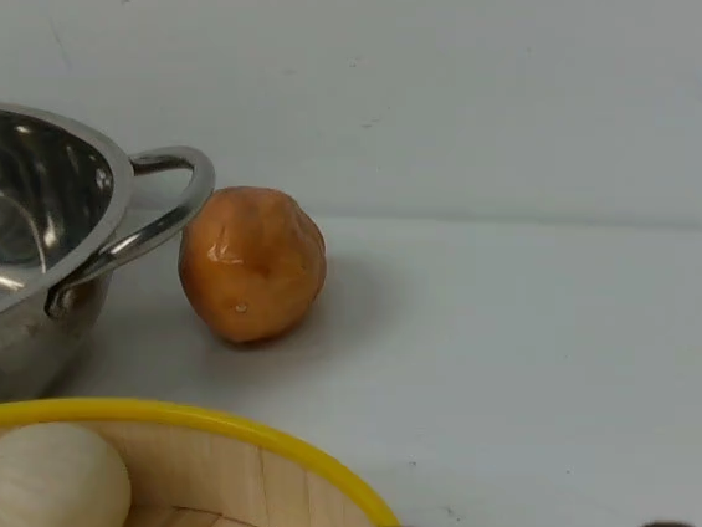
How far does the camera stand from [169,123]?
0.596 metres

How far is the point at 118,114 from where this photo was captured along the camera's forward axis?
59.9 centimetres

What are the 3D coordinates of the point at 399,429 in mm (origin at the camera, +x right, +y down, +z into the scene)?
(18, 63, 424)

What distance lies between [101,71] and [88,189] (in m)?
0.119

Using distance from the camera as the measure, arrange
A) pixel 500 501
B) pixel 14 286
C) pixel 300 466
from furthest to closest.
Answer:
pixel 14 286 > pixel 500 501 > pixel 300 466

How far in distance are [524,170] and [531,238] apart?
0.115ft

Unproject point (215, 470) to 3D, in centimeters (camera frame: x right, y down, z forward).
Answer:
(-4.0, 6.2, 34.4)

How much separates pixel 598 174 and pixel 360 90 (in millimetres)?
125

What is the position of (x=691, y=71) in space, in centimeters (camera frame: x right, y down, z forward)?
(16.0, -9.1, 52.0)

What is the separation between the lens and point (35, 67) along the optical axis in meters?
0.595

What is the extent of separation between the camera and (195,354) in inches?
18.93

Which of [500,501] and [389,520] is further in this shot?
[500,501]

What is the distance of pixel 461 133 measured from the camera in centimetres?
56.2

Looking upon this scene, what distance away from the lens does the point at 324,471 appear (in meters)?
0.311

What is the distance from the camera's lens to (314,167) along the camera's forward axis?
59.0 cm

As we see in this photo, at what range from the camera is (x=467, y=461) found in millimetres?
403

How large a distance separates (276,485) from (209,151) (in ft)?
0.976

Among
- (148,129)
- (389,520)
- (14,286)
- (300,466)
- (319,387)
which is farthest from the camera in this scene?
(148,129)

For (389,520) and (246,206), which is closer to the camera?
(389,520)

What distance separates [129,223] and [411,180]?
148 mm

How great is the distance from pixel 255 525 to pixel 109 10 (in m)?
0.313

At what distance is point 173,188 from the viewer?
611 mm
